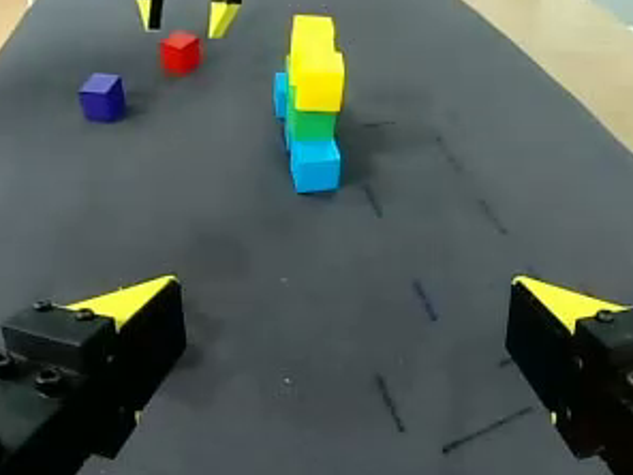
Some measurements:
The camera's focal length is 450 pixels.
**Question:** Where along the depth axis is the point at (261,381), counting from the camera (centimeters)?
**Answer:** 23.4 cm

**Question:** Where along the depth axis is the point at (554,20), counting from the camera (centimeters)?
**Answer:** 255.0 cm

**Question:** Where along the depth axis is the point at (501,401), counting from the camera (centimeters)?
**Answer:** 22.7 cm

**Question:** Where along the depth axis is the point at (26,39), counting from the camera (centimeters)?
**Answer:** 45.7 cm

